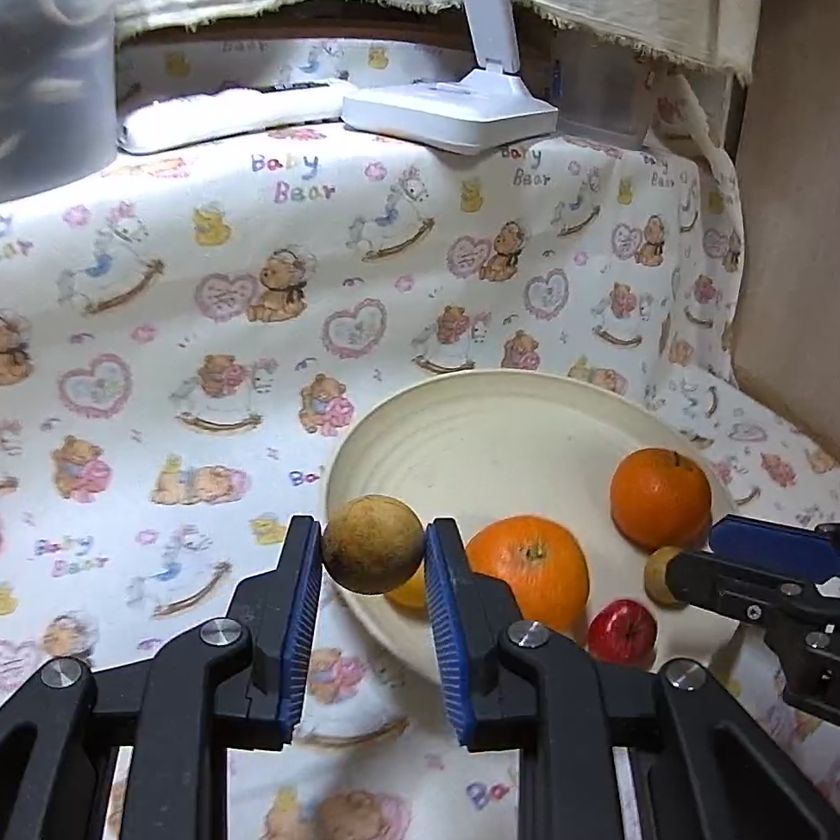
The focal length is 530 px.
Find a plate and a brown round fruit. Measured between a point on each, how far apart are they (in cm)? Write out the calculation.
Plate: at (508, 416), depth ~ 28.4 cm
Brown round fruit: at (372, 542), depth ~ 11.2 cm
Difference across the image ~ 8.0 cm
Depth difference = 28.4 - 11.2 = 17.2 cm
Straight-line distance = sqrt(difference across the image**2 + depth difference**2) = sqrt(8.0**2 + 17.2**2) = 19.0 cm
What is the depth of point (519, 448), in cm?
27.2
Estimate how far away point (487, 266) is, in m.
0.29
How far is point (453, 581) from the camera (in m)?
0.10
